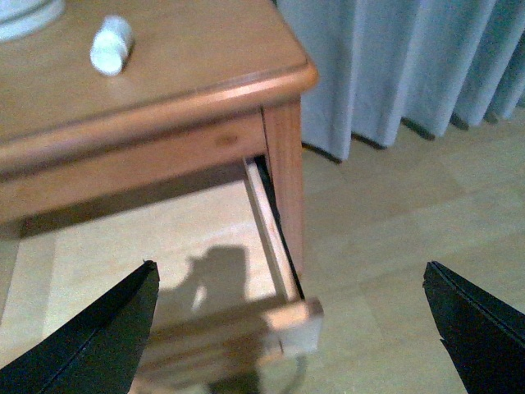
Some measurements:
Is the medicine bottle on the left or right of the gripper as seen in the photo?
Left, as far as I can tell.
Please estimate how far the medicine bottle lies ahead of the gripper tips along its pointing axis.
Roughly 25.1 cm.
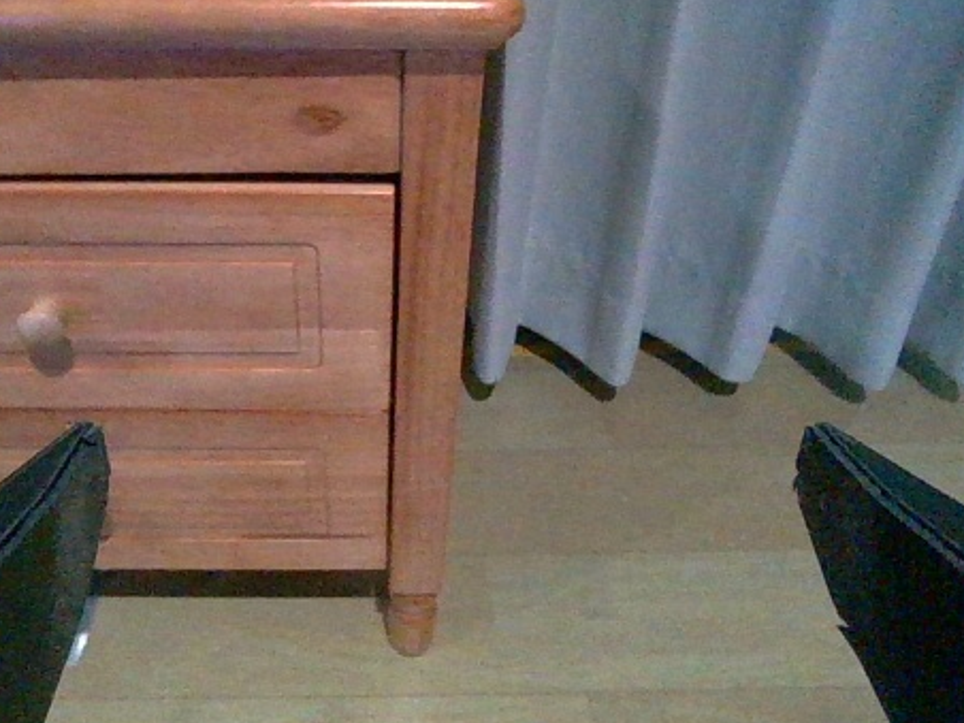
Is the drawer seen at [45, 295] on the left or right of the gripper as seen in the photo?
Left, as far as I can tell.
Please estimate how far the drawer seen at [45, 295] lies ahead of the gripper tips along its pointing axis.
Roughly 31.1 cm.
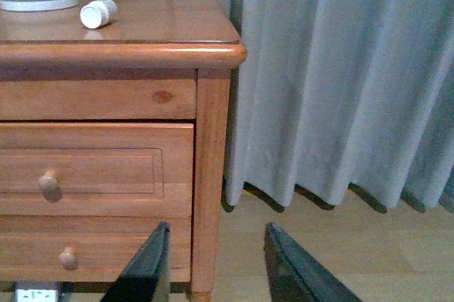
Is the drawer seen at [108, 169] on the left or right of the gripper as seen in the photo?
Left, as far as I can tell.
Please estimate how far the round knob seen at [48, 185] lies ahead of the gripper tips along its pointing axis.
Roughly 30.2 cm.
